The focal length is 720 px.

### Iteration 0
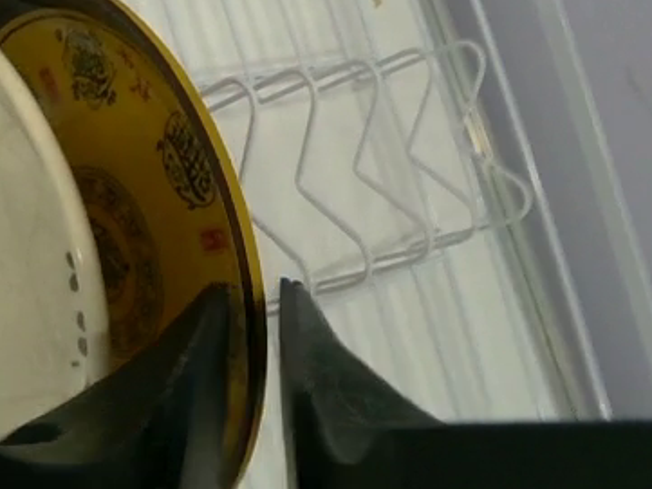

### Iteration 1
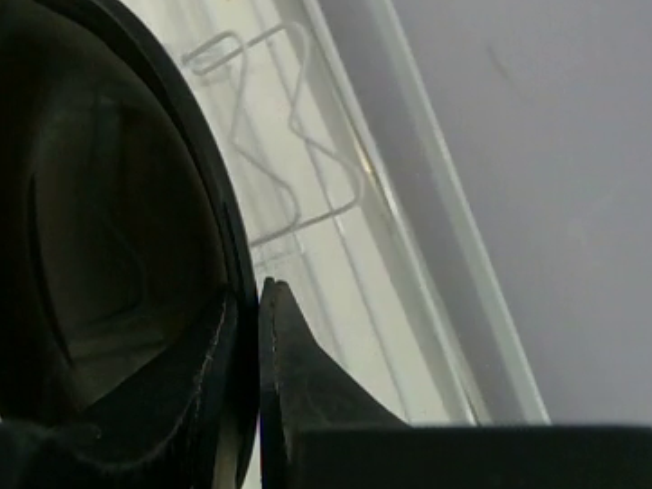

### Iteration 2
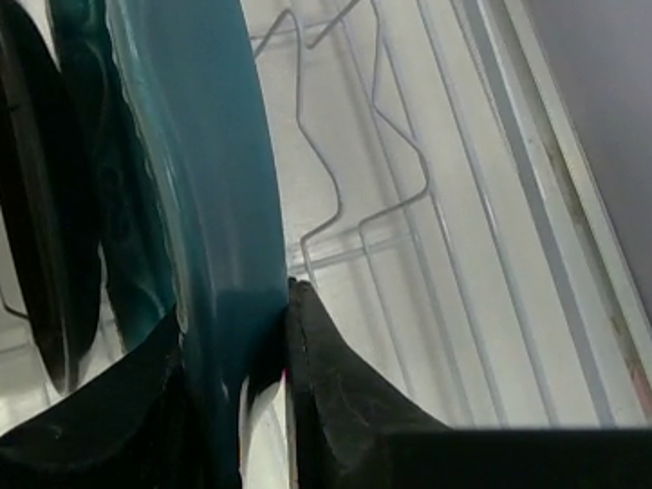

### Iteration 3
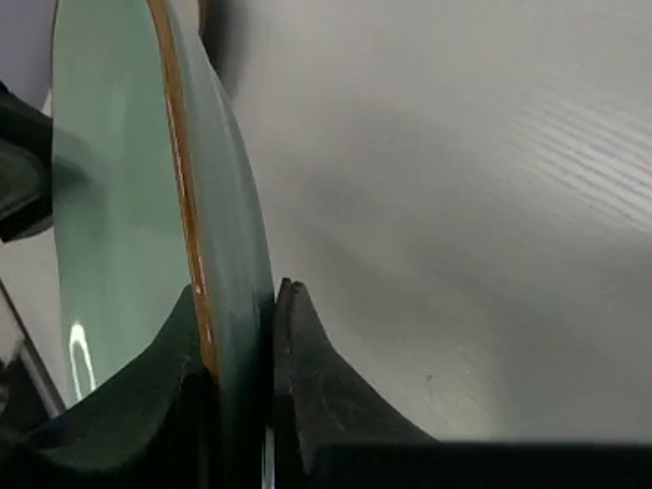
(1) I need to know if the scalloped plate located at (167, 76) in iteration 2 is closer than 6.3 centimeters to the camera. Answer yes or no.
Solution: No
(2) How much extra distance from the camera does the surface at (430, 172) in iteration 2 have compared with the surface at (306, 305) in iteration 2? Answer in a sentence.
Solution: The camera's distance to the surface at (430, 172) in iteration 2 is greater than its distance to the surface at (306, 305) in iteration 2 by 23.0 centimeters.
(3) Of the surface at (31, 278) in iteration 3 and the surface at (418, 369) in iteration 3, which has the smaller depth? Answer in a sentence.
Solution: Checking the surface at (31, 278) in iteration 3 against the surface at (418, 369) in iteration 3, the one with less depth is the surface at (418, 369) in iteration 3.
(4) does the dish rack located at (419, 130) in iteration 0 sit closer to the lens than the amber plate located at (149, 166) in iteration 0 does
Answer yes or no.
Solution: No
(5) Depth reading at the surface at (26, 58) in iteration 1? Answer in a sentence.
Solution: Seen from the camera, the surface at (26, 58) in iteration 1 lies at a depth of 18.2 centimeters.
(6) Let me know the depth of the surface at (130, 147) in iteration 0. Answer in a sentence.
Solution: Looking through the camera, the surface at (130, 147) in iteration 0 is about 17.1 centimeters away.
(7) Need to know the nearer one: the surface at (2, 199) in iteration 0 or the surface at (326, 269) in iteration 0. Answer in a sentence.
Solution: Of the surface at (2, 199) in iteration 0 and the surface at (326, 269) in iteration 0, the camera is closer to the surface at (2, 199) in iteration 0.
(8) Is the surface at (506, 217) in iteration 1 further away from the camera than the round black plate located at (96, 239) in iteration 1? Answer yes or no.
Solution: Yes
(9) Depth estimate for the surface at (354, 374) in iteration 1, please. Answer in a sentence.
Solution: Seen from the camera, the surface at (354, 374) in iteration 1 lies at a depth of 38.7 centimeters.
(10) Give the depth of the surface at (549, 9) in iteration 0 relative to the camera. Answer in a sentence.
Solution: The range from the camera to the surface at (549, 9) in iteration 0 is 41.9 centimeters.
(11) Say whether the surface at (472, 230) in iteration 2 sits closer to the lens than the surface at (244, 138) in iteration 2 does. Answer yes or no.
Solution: No
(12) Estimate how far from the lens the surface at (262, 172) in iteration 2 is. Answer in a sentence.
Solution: The estimated depth of the surface at (262, 172) in iteration 2 from the camera is 12.6 centimeters.
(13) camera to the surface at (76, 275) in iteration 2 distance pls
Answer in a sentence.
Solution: The scene depth at the surface at (76, 275) in iteration 2 is 20.0 centimeters.
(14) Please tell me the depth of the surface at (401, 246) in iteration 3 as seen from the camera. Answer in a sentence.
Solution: The scene depth at the surface at (401, 246) in iteration 3 is 36.6 centimeters.
